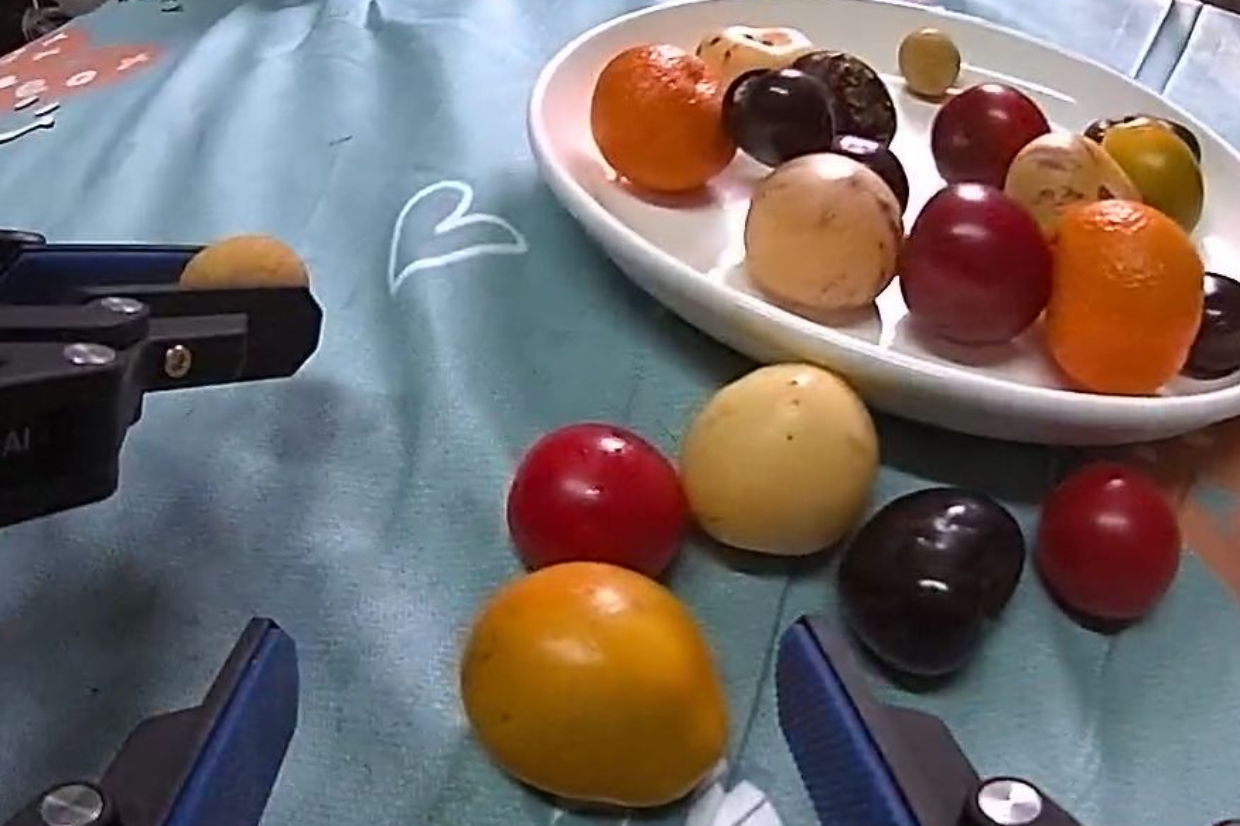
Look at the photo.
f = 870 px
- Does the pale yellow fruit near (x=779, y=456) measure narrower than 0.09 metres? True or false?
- true
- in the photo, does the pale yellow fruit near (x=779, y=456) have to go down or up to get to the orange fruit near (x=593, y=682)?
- down
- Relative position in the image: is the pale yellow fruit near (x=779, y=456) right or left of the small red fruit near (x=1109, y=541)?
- left
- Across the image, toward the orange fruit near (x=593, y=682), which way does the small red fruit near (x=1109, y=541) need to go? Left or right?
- left
